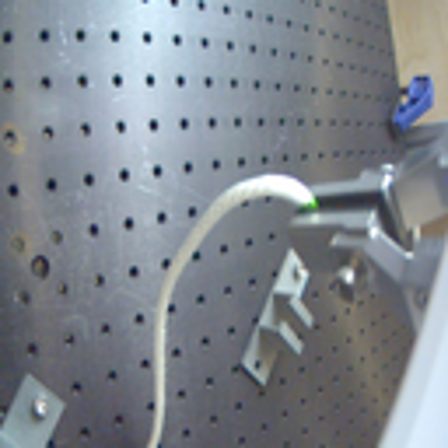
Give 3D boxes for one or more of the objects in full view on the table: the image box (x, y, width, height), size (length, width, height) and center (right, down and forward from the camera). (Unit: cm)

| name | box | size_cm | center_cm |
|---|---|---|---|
| metal bracket | [242, 248, 73, 137] | [8.8, 3.6, 2.8] | [5.3, 6.1, 30.1] |

